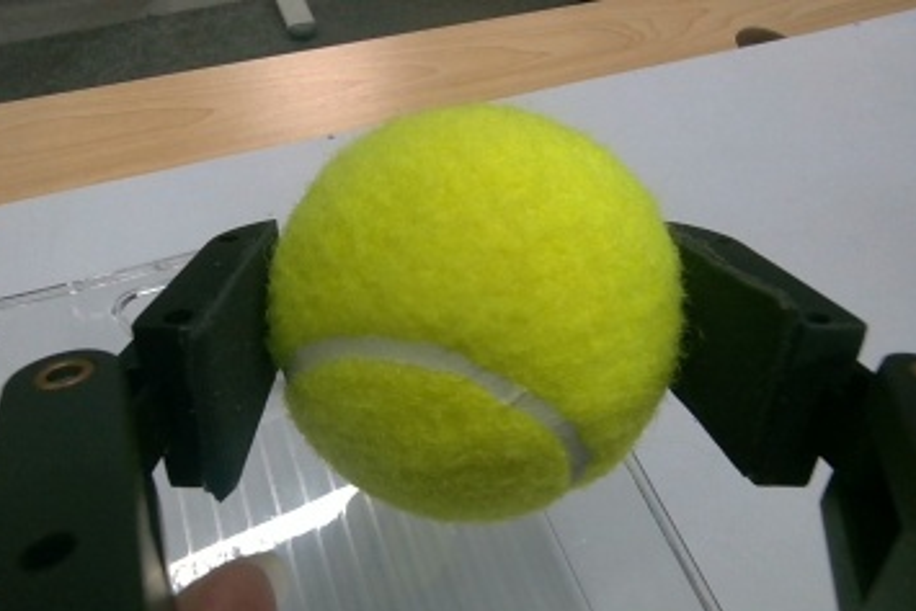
Does the yellow-green tennis ball stretch wider than 81 mm?
Answer:
No.
